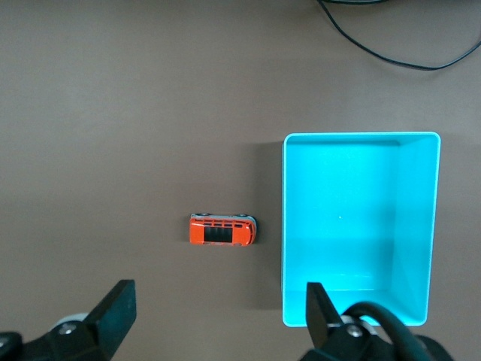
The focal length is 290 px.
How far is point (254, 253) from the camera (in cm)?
57.4
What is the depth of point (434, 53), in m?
0.522
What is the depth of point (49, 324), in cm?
59.7
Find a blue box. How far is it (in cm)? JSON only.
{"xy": [359, 191], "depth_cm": 55.3}
